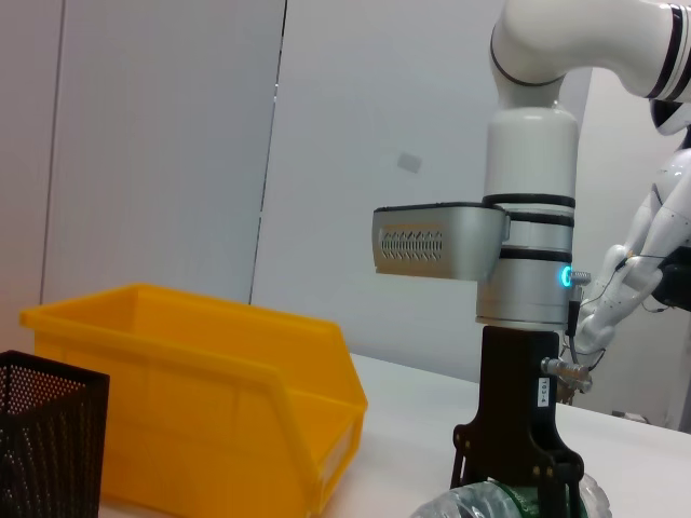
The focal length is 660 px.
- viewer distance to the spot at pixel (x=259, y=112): 34 inches.
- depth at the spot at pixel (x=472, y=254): 15 inches.
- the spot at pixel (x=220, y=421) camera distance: 16 inches.
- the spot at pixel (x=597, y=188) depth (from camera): 94 inches.
